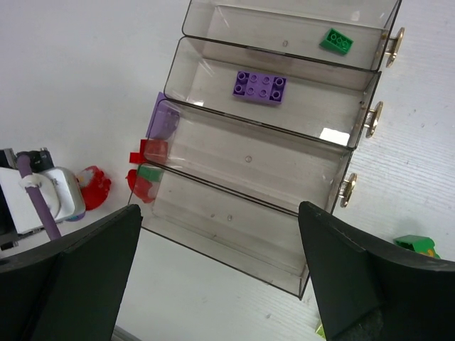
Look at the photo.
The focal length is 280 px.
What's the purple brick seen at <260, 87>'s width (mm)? ~36mm
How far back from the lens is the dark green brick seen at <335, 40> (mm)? ~333mm
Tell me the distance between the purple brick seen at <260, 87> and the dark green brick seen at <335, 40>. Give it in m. ~0.104m
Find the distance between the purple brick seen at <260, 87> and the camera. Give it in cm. ~34.8cm
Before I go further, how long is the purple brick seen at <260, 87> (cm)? ~6.4cm
